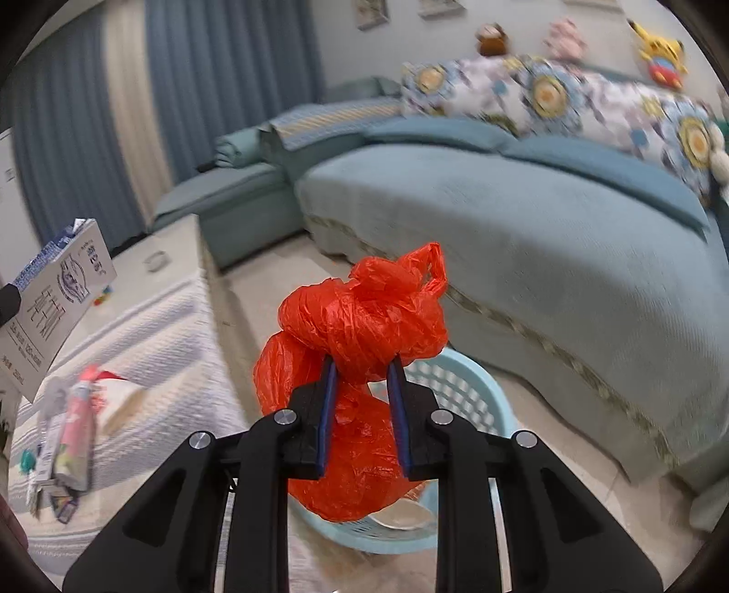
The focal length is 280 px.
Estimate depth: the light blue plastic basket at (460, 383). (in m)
0.348 m.
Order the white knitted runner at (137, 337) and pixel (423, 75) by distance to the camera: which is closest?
The white knitted runner at (137, 337).
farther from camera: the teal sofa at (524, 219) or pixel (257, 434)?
The teal sofa at (524, 219).
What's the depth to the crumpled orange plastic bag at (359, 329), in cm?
11.4 cm.
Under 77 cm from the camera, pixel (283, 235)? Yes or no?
No.
